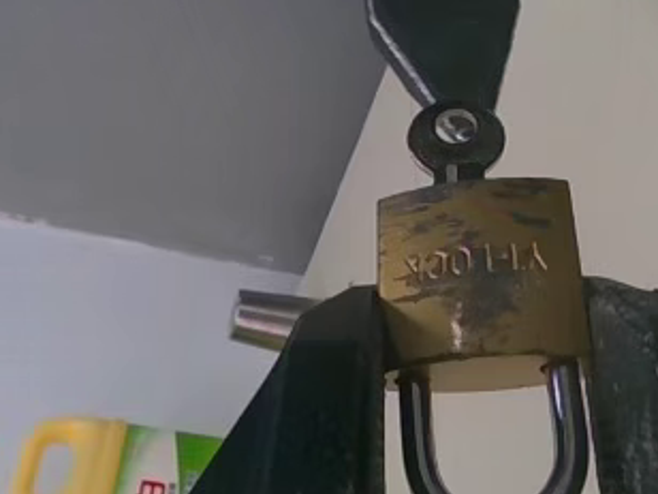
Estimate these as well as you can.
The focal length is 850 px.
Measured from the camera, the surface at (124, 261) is 37.1 in away.
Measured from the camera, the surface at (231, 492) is 2.7 in away.
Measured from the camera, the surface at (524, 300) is 3.6 in away.
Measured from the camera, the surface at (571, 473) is 3.7 in away.
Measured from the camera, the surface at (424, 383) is 3.8 in away.
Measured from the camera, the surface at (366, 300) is 3.6 in away.
